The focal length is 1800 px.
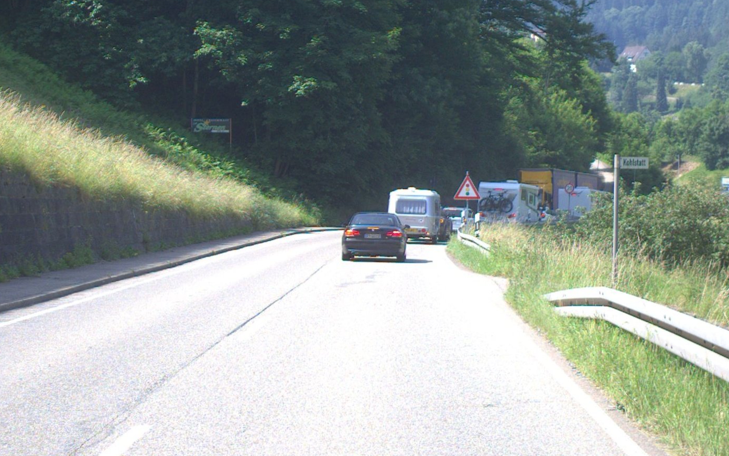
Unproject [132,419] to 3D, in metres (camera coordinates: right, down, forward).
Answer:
(-1.68, 1.38, 12.96)

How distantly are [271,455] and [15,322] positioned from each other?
40.6 feet

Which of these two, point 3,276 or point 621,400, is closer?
point 621,400

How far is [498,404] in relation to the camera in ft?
46.1

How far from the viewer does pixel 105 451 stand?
11293 millimetres

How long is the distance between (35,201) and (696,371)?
76.9ft

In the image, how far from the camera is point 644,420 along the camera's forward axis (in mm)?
12778

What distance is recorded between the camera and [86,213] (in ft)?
130

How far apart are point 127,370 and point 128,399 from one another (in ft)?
8.45

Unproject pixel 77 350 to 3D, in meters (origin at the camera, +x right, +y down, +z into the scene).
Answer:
(-2.99, 1.27, 18.63)

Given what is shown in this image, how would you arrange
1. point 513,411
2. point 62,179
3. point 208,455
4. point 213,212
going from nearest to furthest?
1. point 208,455
2. point 513,411
3. point 62,179
4. point 213,212

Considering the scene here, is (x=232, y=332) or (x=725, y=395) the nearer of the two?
(x=725, y=395)

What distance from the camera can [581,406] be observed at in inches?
548

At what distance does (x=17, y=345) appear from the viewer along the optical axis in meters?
19.3

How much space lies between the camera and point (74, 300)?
2880 centimetres

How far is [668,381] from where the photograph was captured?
41.4 feet

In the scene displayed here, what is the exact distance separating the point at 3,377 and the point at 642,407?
6.05m

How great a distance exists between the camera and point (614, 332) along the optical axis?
17.3m

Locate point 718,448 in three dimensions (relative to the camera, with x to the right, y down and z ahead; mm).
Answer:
(2122, 1314, 10829)

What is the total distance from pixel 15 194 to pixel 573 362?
17341 mm

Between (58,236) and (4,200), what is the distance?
168 inches

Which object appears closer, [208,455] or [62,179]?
[208,455]

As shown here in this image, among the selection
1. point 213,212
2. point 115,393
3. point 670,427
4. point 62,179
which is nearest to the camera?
point 670,427
